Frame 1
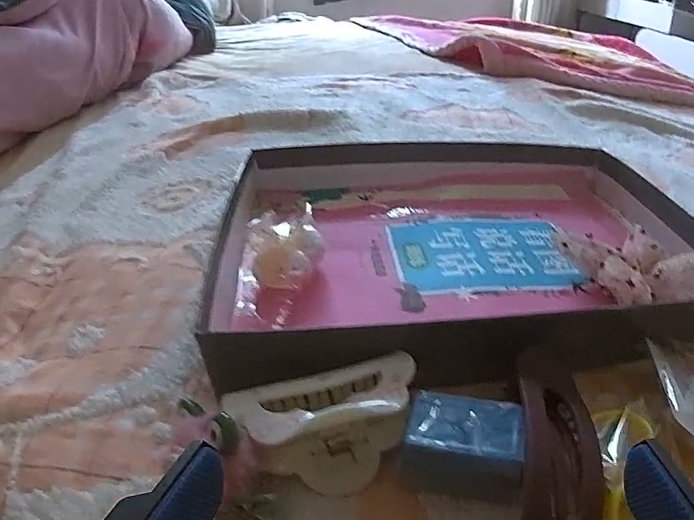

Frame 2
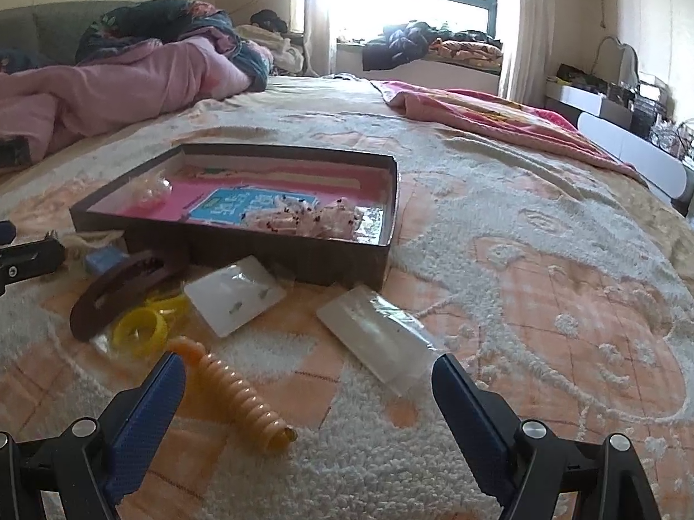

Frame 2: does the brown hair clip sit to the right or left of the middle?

left

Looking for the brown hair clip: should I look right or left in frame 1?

right

